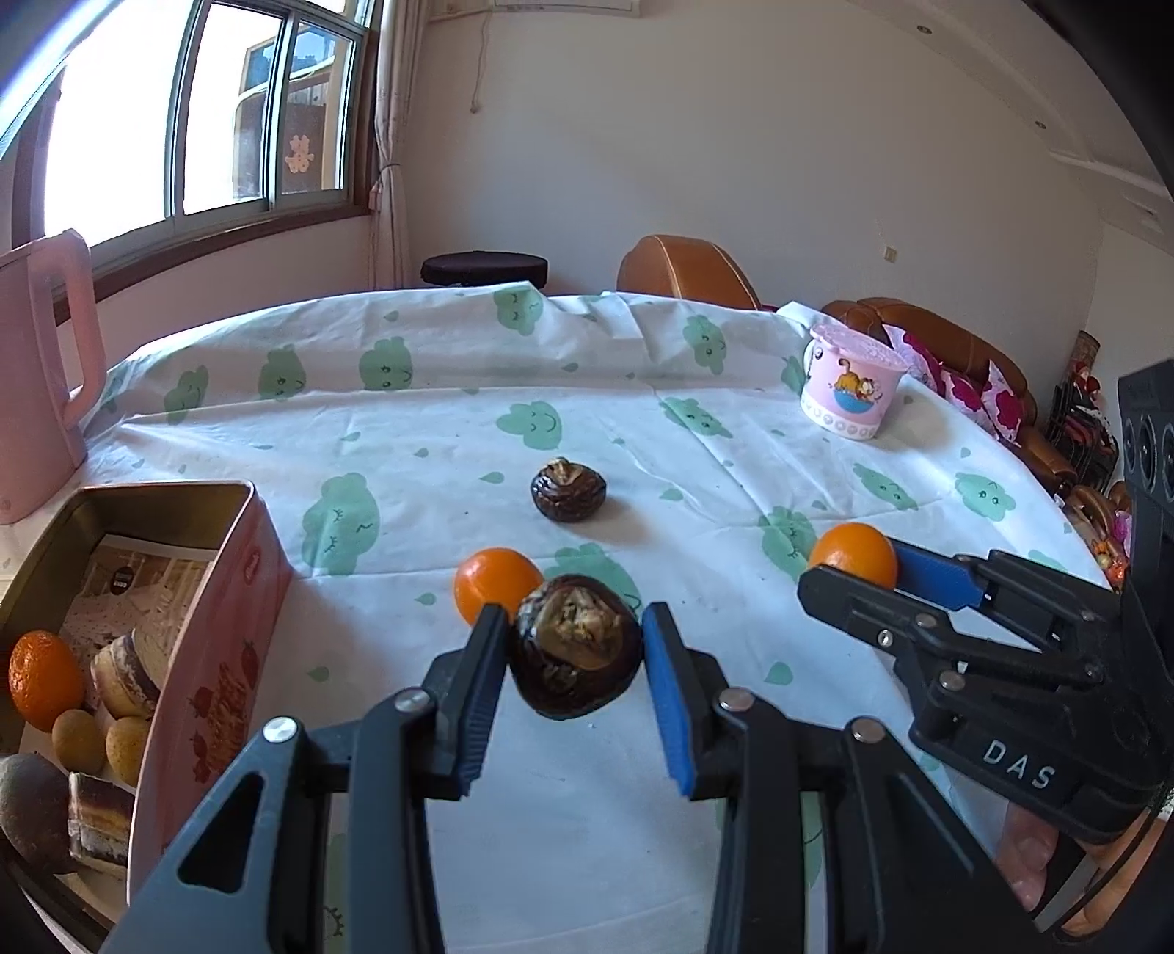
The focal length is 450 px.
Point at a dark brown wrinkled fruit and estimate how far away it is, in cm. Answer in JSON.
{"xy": [577, 646], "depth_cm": 10.6}
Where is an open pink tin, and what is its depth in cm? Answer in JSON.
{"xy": [221, 610], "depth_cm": 11.4}
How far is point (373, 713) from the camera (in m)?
0.070
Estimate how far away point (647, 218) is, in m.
2.027
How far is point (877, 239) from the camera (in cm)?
188.4
